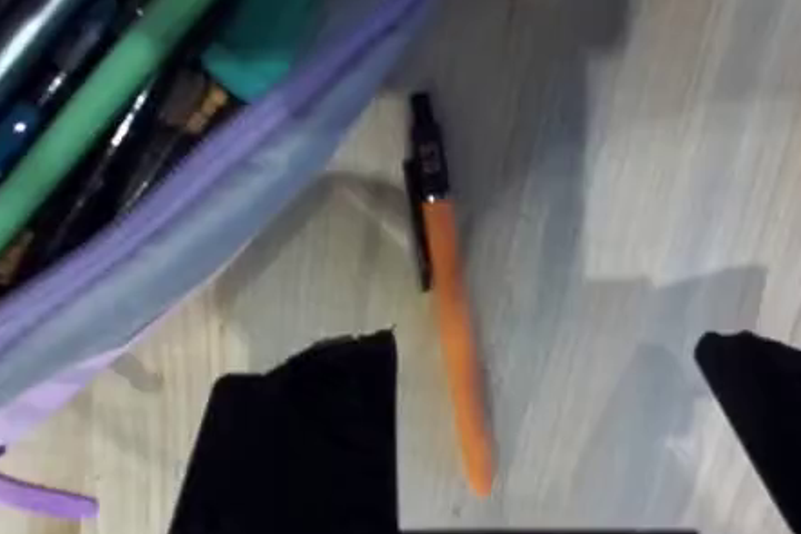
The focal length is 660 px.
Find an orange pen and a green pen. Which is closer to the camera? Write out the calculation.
Orange pen: at (426, 172), depth: about 21.0 cm
Green pen: at (133, 47), depth: about 15.9 cm
Compare the depths: 15.9 < 21.0
Answer: green pen
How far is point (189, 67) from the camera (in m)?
0.18
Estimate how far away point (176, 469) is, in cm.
24.2
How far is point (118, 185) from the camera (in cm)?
17.8
